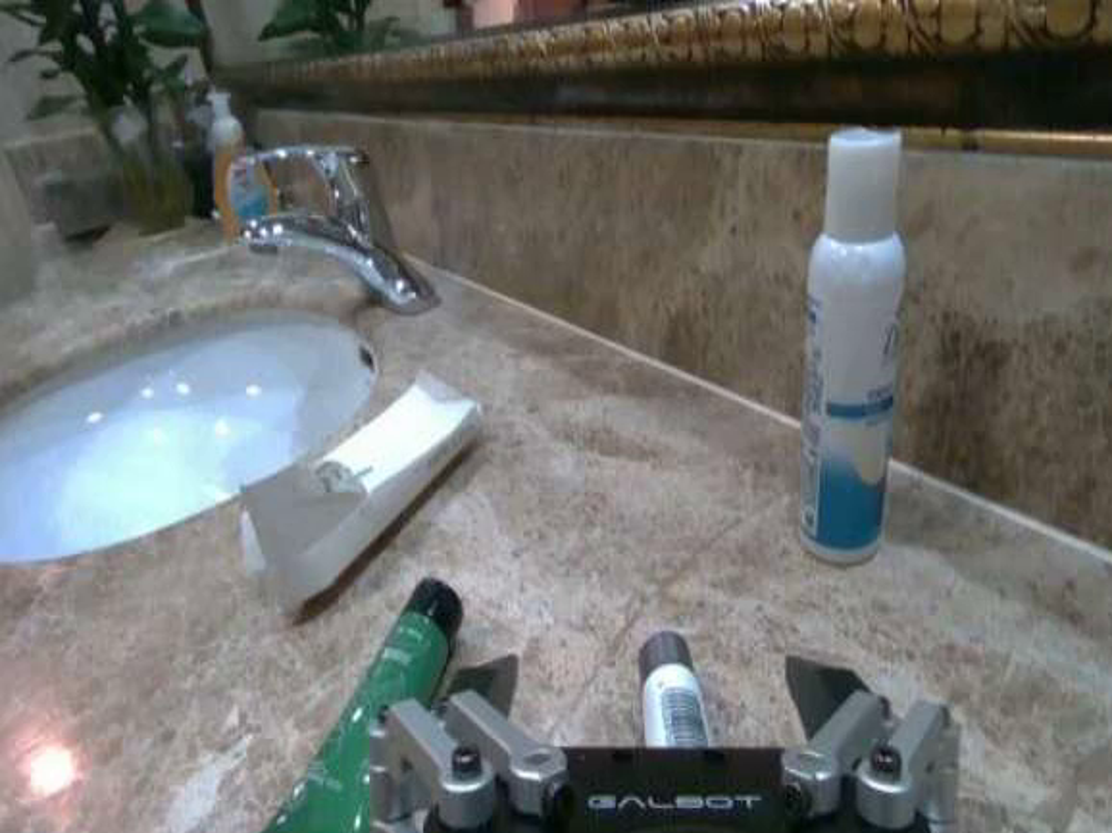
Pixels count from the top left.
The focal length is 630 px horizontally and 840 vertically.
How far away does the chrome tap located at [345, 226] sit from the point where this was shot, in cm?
62.4 centimeters
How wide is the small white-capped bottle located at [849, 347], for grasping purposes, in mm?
36 millimeters
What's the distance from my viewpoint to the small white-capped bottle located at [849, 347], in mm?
255 millimeters
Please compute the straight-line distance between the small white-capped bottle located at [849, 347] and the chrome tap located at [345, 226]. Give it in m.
0.542 meters
